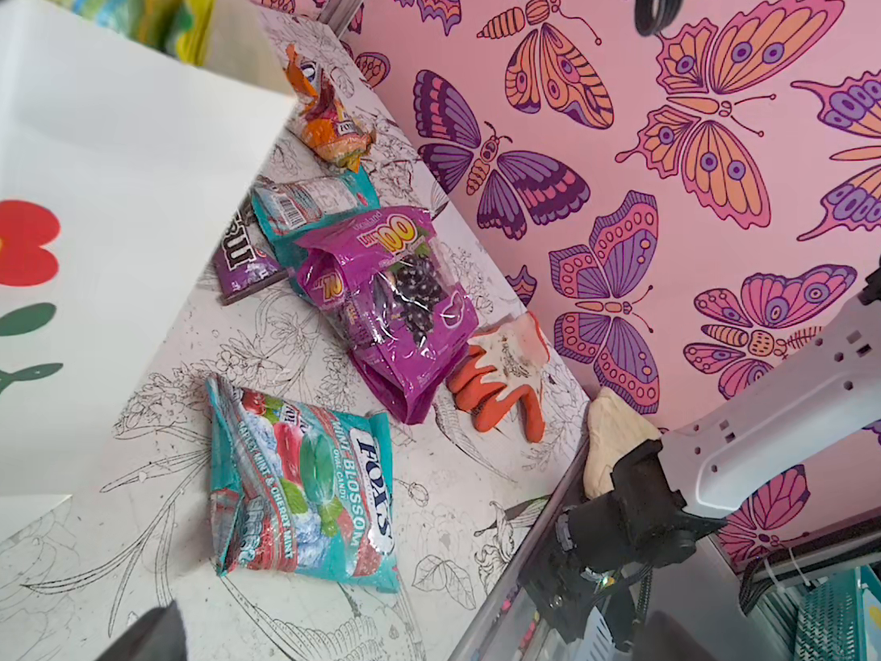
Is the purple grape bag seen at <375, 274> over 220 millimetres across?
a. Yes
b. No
b
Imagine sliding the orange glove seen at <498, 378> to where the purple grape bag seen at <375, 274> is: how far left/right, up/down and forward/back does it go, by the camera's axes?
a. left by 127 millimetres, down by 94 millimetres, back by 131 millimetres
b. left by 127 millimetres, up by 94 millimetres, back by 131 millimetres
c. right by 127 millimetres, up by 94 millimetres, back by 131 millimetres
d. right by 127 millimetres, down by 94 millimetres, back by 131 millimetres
b
